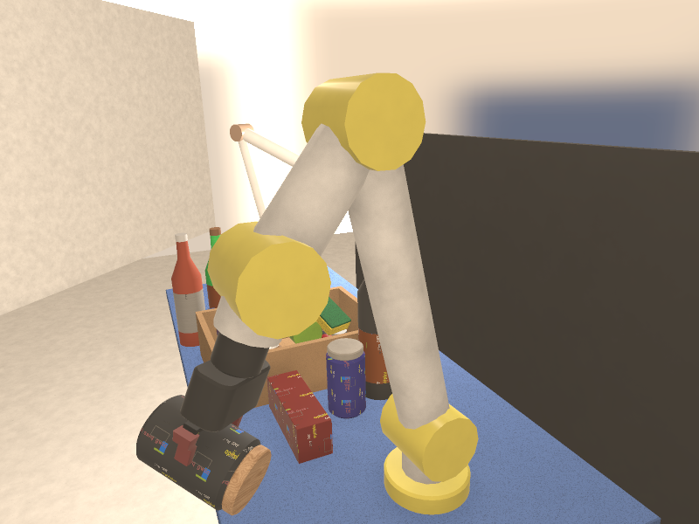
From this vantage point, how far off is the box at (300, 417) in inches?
35.4

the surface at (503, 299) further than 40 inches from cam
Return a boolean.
True

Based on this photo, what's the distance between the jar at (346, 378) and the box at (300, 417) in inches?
4.9

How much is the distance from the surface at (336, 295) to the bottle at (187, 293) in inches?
15.7

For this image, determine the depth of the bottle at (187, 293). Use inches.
50.9

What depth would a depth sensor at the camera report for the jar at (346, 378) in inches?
38.5

